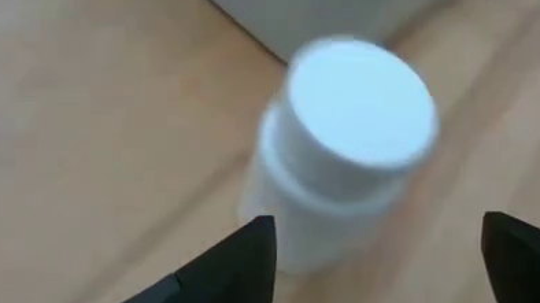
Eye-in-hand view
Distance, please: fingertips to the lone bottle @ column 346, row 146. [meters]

The distance separating the lone bottle @ column 346, row 146 from the fingertips is 0.03 metres.

